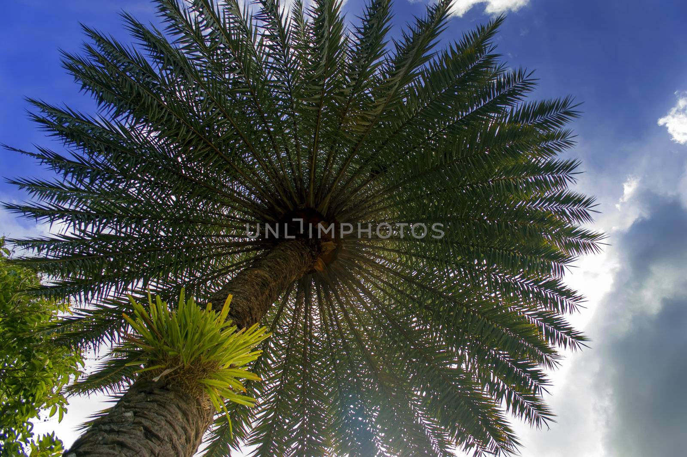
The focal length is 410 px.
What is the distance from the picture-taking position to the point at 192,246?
18.0ft

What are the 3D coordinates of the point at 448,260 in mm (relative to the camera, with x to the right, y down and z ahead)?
(1394, 429, 5410)

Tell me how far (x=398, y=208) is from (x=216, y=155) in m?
2.49

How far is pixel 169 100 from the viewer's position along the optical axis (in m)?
4.63

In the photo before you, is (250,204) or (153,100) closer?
(153,100)

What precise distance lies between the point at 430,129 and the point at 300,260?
2.31 m

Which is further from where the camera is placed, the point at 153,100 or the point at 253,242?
the point at 253,242

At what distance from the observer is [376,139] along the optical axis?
5.09 meters

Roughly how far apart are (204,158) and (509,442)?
16.8 ft

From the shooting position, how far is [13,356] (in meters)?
4.13

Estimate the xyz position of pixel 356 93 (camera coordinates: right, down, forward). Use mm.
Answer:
(143, -1470, 4469)

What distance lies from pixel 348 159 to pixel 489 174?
1.78 m

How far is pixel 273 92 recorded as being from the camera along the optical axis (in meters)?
4.70

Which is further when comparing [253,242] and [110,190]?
[253,242]

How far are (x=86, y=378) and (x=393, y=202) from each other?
14.0ft

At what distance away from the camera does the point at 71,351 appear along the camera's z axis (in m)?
4.64

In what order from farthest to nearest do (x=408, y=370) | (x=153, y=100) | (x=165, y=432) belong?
(x=408, y=370)
(x=153, y=100)
(x=165, y=432)

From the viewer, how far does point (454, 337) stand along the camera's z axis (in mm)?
5289

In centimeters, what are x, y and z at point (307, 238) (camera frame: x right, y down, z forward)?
(-49, 14, 558)

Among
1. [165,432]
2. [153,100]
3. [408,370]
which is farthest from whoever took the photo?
[408,370]

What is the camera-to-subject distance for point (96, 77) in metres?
4.64

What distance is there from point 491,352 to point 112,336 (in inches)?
184

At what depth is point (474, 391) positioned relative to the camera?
5.07 meters
